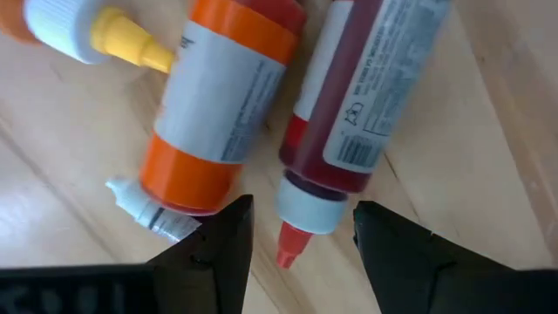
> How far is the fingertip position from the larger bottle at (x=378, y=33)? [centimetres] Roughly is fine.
6
